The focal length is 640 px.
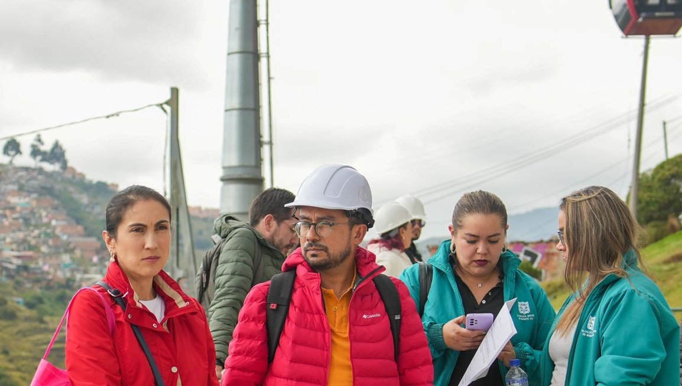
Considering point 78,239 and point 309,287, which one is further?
point 78,239

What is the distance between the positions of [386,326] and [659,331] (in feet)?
3.96

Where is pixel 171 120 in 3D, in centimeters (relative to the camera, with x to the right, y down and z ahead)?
(-247, -105, 937)

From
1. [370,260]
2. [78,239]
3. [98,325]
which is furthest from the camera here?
[78,239]

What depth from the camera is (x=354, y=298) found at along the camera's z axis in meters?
2.91

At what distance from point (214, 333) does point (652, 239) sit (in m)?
22.7

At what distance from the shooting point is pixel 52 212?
1137cm

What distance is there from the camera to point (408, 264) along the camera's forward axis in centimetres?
560

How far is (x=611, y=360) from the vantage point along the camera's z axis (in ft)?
9.09

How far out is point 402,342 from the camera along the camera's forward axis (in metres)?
2.94

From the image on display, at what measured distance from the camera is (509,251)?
3.82 meters

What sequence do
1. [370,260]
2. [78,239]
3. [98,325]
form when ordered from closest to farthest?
1. [98,325]
2. [370,260]
3. [78,239]

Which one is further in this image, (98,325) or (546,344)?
(546,344)

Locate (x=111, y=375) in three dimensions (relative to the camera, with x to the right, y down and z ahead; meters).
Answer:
(-0.90, 0.71, 2.52)

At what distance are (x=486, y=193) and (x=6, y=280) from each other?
986 centimetres

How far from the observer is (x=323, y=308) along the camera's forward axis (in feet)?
9.32

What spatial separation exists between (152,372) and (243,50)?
5329 millimetres

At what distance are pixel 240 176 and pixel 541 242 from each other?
18487mm

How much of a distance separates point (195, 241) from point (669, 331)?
25.3ft

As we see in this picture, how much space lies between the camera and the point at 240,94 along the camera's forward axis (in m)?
7.31

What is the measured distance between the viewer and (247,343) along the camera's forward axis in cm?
279

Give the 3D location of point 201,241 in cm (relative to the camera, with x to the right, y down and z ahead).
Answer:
(-237, 82, 1093)

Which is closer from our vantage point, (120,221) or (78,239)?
(120,221)
